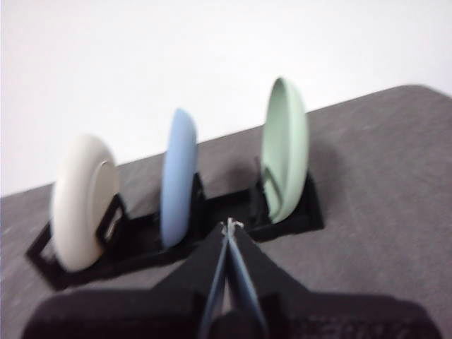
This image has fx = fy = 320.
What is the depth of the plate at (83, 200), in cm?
41.6
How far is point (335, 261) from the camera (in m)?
0.377
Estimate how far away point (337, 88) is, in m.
0.761
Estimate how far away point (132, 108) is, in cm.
76.0
